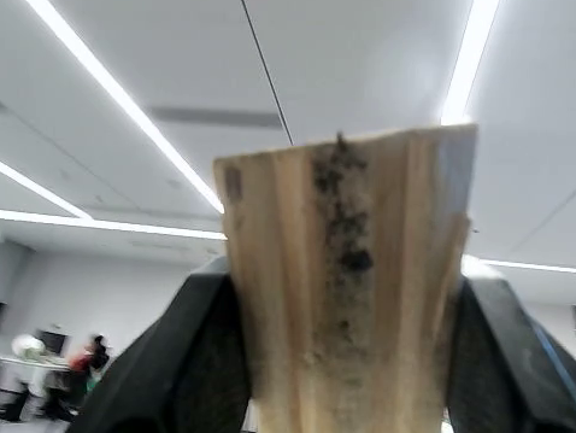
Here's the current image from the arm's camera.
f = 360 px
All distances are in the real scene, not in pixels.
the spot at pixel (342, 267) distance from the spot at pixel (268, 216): 1.7 cm
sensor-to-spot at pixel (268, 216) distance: 6.8 cm
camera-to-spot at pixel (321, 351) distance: 7.3 cm
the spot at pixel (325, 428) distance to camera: 8.0 cm
